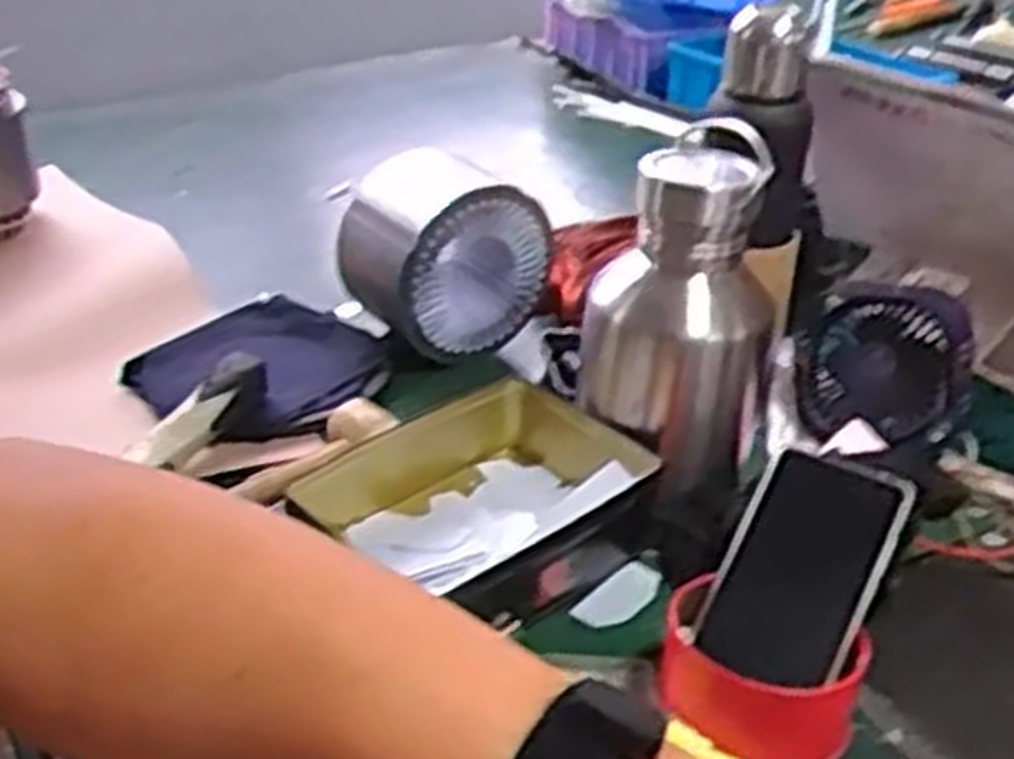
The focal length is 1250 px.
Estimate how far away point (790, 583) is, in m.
0.68
